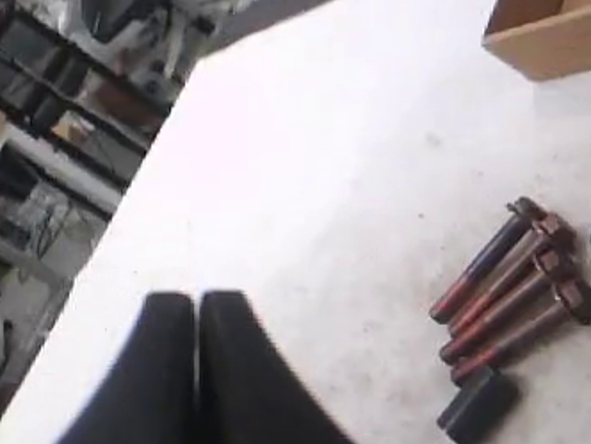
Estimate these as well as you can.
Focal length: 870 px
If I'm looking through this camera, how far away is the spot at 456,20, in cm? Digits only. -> 57.3
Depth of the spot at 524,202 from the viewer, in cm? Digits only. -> 41.6
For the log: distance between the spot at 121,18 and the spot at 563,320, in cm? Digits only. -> 239.8
